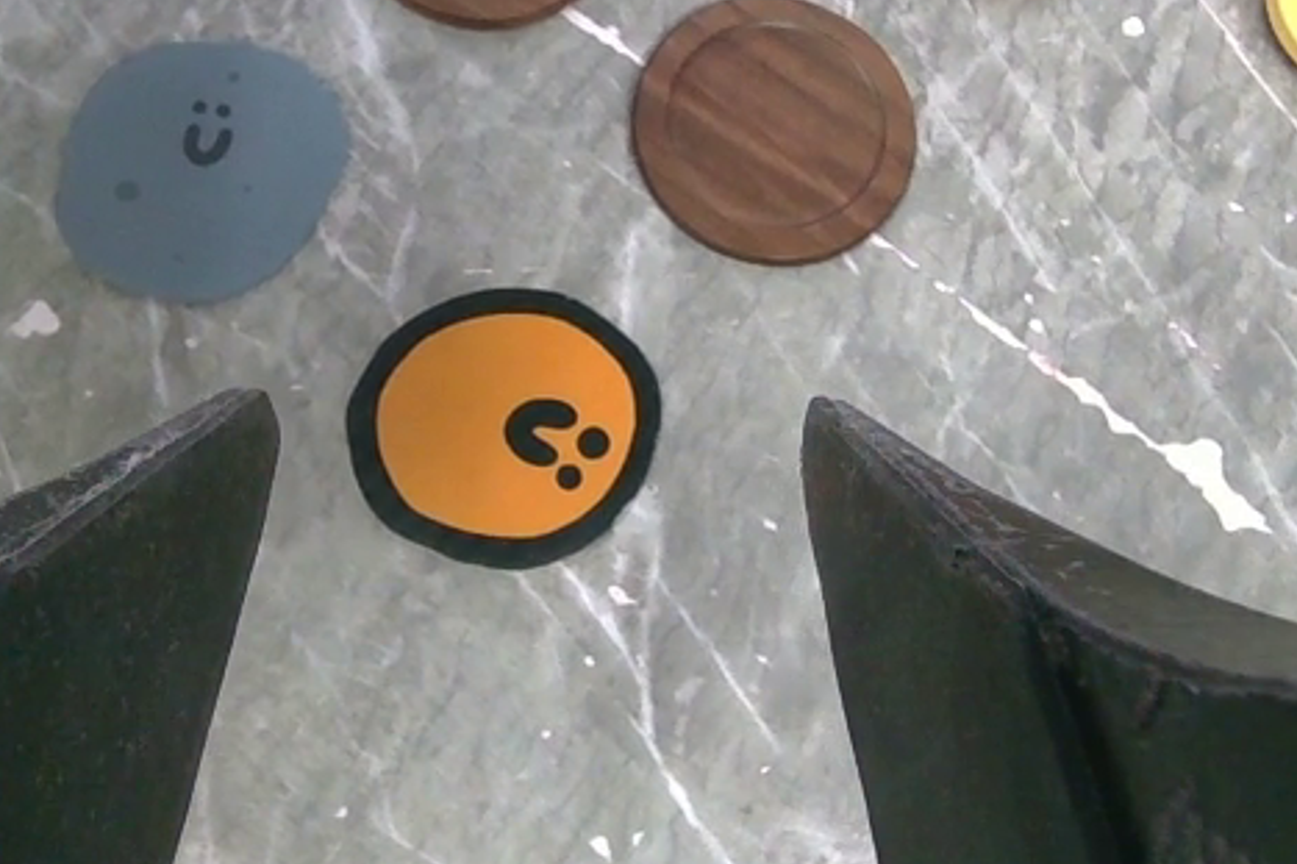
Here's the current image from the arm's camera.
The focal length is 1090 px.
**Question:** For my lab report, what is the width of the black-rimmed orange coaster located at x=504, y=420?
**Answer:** 3.4 inches.

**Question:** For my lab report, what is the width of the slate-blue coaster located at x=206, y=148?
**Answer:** 3.3 inches.

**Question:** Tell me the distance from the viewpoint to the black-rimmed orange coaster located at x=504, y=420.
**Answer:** 12.6 inches.

